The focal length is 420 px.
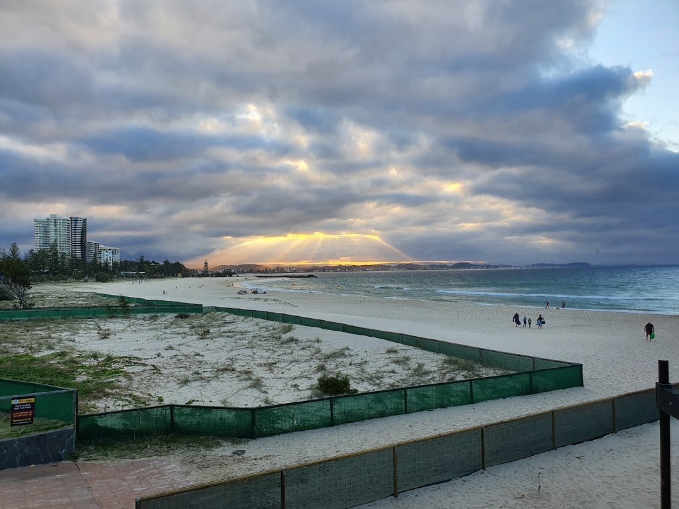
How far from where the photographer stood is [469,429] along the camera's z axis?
1014 centimetres

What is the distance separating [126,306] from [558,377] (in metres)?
42.8

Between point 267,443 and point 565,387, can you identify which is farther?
point 565,387

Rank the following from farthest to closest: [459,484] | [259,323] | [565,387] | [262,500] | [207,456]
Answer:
1. [259,323]
2. [565,387]
3. [207,456]
4. [459,484]
5. [262,500]

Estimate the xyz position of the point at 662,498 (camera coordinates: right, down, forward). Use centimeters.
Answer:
(599, 454, 777)

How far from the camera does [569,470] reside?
10562mm

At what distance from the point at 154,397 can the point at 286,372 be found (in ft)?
22.5

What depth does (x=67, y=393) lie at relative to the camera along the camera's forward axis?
1138 cm

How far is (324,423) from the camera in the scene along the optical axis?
1389cm

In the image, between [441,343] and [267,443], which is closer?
[267,443]

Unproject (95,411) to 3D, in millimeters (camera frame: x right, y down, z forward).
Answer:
(-9124, 5880, 15625)

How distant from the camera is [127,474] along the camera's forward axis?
1037 cm

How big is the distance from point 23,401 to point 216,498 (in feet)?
22.9

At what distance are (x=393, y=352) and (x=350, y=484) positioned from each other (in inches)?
682

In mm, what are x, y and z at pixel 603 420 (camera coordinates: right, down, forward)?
(7859, 4940, 12445)

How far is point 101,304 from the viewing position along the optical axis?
5806cm

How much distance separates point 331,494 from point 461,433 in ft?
11.5

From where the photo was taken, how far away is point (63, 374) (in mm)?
20734

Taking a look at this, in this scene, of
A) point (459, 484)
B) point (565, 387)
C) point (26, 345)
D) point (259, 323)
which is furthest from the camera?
point (259, 323)

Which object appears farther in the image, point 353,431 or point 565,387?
point 565,387

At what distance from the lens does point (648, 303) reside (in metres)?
70.3

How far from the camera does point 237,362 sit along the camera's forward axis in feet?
80.8

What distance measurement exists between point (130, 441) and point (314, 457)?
5.51m
